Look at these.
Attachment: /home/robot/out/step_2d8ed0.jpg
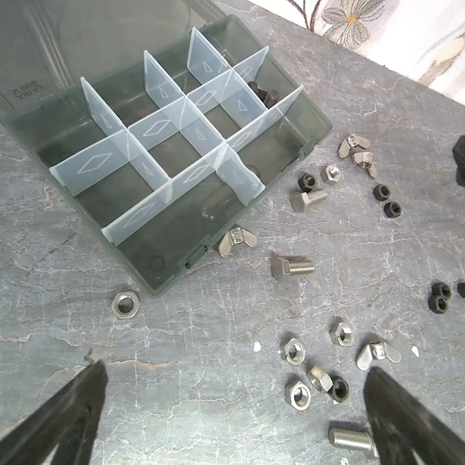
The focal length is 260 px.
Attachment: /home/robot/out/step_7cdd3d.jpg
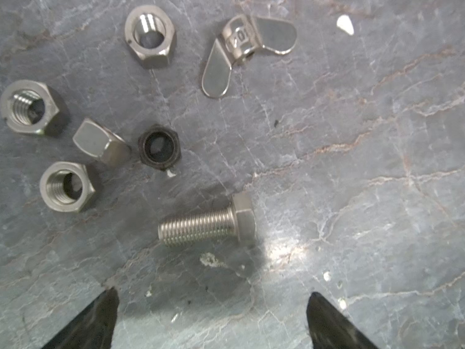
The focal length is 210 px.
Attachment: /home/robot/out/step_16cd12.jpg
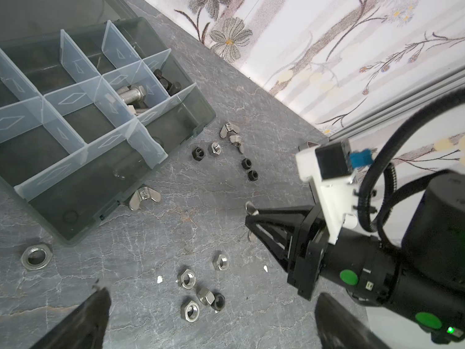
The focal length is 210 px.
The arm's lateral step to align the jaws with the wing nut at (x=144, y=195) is 9 centimeters to the left.
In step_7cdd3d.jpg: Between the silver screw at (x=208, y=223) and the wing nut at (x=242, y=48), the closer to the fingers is the silver screw.
